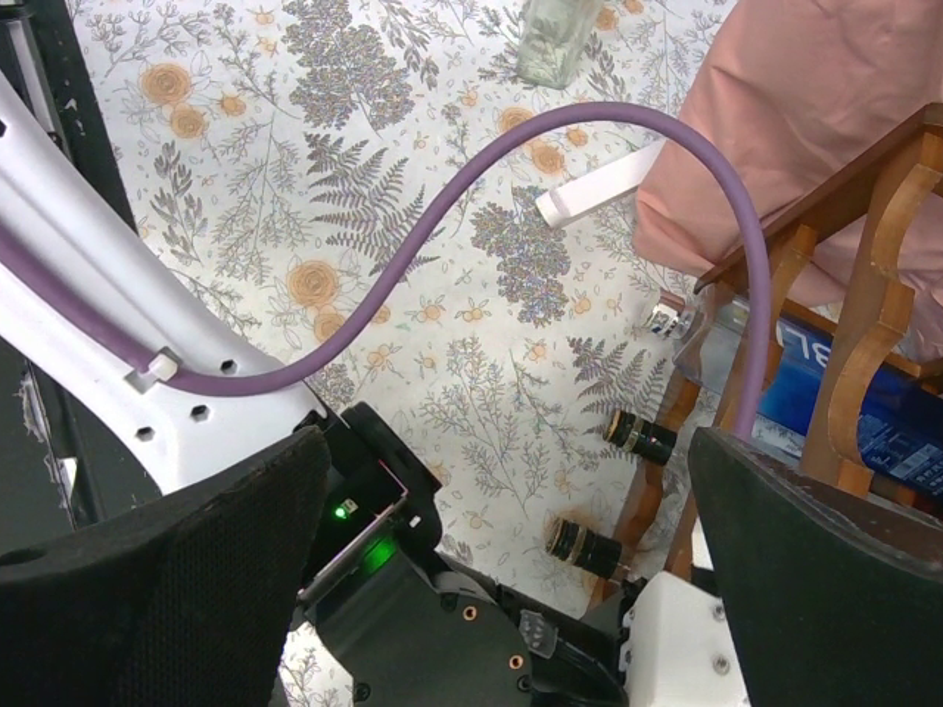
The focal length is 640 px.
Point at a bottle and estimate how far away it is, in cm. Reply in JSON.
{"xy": [541, 67], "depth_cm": 60.7}
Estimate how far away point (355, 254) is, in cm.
53.0
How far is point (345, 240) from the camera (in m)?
0.531
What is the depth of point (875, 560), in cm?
7.4
